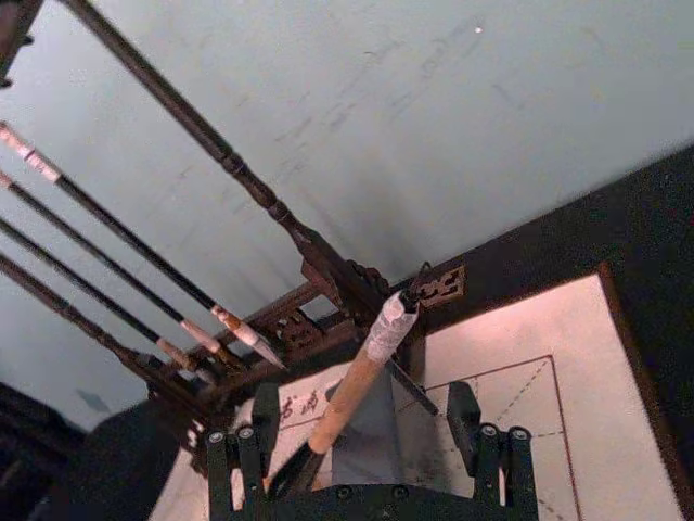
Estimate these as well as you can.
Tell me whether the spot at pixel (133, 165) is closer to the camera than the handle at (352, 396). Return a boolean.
False
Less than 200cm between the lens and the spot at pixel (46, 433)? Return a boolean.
True
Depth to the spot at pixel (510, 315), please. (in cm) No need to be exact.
Around 30cm.
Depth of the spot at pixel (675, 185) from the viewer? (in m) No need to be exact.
Somewhere near 0.28m.
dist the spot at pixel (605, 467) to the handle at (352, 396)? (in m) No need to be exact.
~0.12m
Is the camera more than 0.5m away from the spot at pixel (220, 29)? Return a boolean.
False
